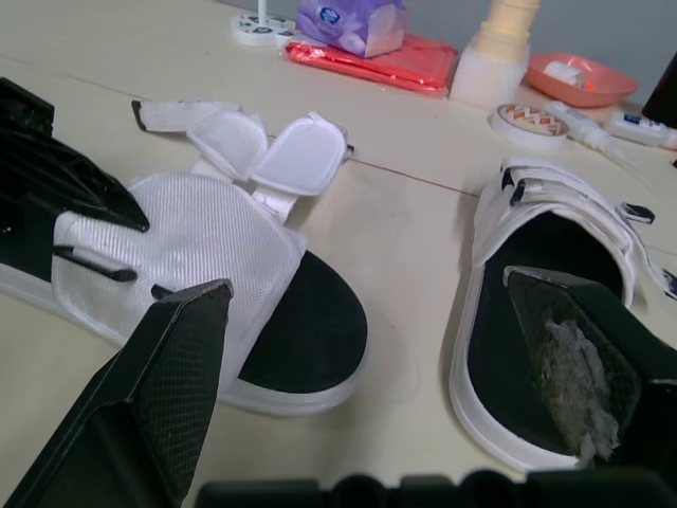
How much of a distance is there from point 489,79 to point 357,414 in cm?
44.2

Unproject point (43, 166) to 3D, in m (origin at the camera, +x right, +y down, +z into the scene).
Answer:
(-0.128, -0.038, 0.175)

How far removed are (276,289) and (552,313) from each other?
0.130 meters

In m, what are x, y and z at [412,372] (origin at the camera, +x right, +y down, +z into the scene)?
(0.035, 0.058, 0.208)

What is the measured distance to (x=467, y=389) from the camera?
0.599ft

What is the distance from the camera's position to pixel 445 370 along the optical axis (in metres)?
0.210

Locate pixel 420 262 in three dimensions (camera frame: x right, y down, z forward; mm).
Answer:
(52, 5, 272)

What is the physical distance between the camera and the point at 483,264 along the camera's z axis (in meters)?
0.242

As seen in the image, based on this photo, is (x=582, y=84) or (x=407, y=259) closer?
(x=407, y=259)

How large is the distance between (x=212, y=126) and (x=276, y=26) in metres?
0.423

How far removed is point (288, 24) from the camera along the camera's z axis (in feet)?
2.027

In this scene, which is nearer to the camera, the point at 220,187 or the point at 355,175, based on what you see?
the point at 220,187

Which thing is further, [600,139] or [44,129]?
[600,139]

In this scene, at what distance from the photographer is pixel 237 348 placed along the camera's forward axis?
16.0 cm

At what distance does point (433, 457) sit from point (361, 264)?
0.400 ft

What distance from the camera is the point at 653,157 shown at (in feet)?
1.521

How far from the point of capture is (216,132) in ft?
0.862

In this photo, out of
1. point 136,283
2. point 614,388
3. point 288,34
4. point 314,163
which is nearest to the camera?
point 614,388

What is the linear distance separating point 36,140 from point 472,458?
0.769 ft

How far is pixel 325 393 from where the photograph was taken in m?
0.192

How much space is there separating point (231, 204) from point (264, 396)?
9.1 cm

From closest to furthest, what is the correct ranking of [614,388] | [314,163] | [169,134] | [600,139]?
[614,388] < [314,163] < [169,134] < [600,139]

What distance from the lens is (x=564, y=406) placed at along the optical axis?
76 millimetres
